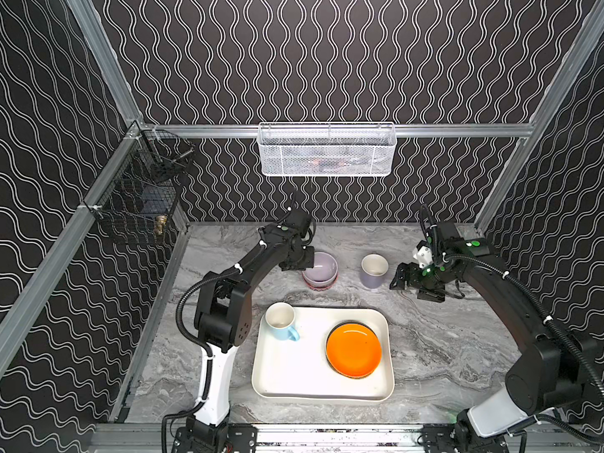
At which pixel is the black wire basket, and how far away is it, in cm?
(142, 195), 92.6 cm
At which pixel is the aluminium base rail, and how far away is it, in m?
(282, 445), 0.768 m
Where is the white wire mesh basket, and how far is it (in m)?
(326, 149), 0.617 m
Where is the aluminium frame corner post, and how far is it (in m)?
(85, 16), 0.715 m
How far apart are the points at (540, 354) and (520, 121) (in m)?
0.814
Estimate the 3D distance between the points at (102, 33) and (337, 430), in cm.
113.9
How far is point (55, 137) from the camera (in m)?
0.654
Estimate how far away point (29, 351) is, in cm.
58.9
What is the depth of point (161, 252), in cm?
112.1
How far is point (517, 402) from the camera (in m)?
0.491
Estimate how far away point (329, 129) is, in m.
0.926
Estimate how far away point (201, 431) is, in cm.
65.0
